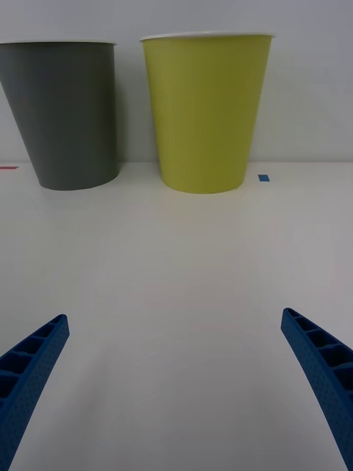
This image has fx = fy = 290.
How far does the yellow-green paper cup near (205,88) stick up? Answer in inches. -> Approx. 8.8 inches
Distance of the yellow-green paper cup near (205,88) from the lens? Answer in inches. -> Approx. 15.7 inches
